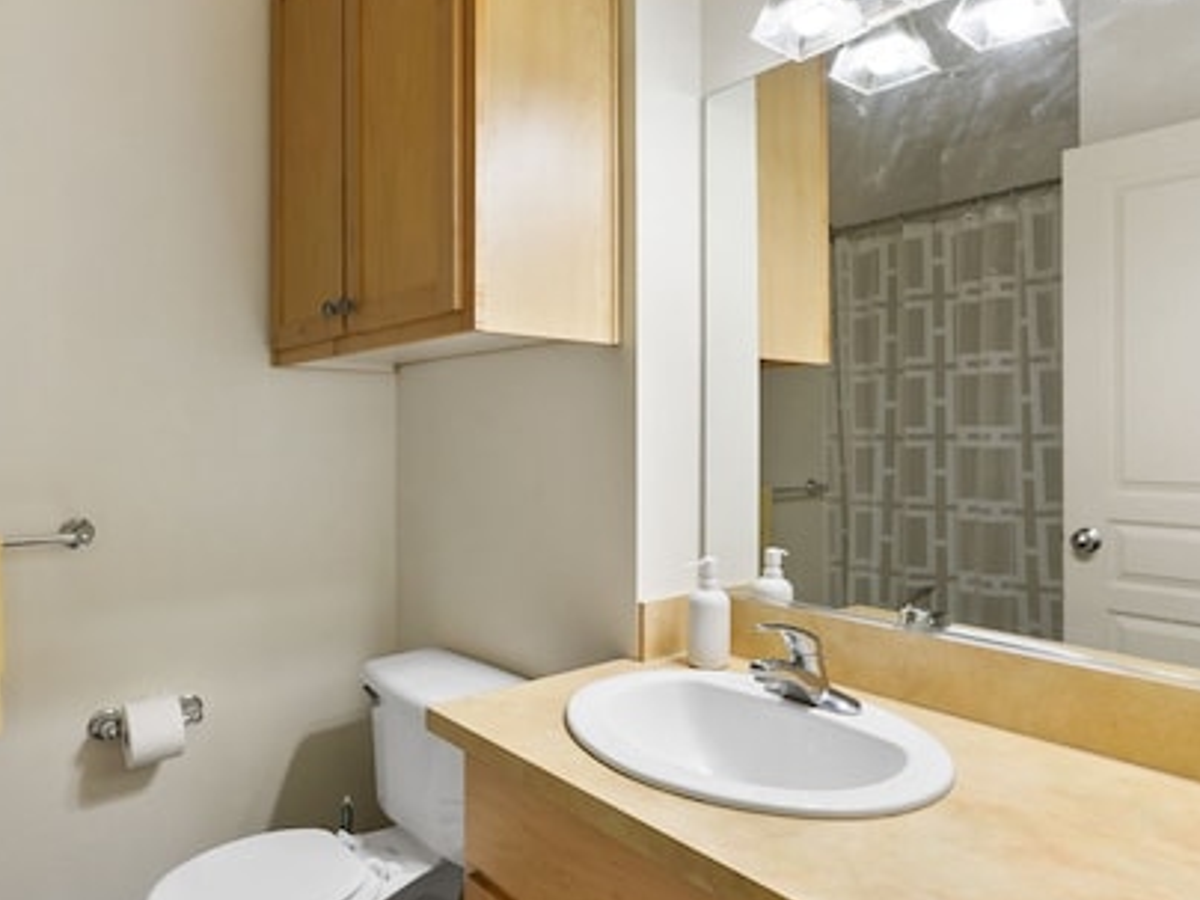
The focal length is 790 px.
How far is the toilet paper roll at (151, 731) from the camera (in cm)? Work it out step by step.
Edge pixels: (155, 696), (155, 764)
Actual size: about 14.0 cm
Apparent size = 764 - 696 = 68 px
Distance = focal length * actual size / apparent size = 790 * 14.0 / 68 = 162.6 cm
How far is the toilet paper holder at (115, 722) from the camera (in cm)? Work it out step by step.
Edge pixels: (86, 729), (204, 709)
Actual size: about 25.0 cm
Apparent size = sqrt((204 - 86)^2 + (729 - 709)^2) = 120 px
Distance = focal length * actual size / apparent size = 790 * 25.0 / 120 = 164.6 cm
